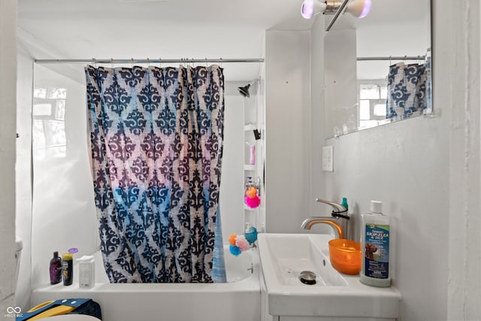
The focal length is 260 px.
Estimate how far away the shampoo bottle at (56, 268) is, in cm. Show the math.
Edge pixels: (55, 251), (55, 284)
True span ≈ 22.0 cm
Apparent span = 284 − 251 = 33 px
Depth = focal length × true span ÷ apparent span = 260 × 22.0 ÷ 33 = 173.3 cm
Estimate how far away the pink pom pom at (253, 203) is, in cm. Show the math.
Edge pixels: (244, 201), (260, 201)
True span ≈ 14.3 cm
Apparent span = 260 − 244 = 16 px
Depth = focal length × true span ÷ apparent span = 260 × 14.3 ÷ 16 = 232.4 cm
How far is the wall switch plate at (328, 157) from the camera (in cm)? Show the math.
Edge pixels: (327, 145), (327, 171)
True span ≈ 13.9 cm
Apparent span = 171 − 145 = 26 px
Depth = focal length × true span ÷ apparent span = 260 × 13.9 ÷ 26 = 139.0 cm
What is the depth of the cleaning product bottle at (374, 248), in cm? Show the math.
Edge pixels: (377, 200), (375, 286)
True span ≈ 26.0 cm
Apparent span = √((377 − 375)² + (286 − 200)²) = 86 px
Depth = focal length × true span ÷ apparent span = 260 × 26.0 ÷ 86 = 78.6 cm
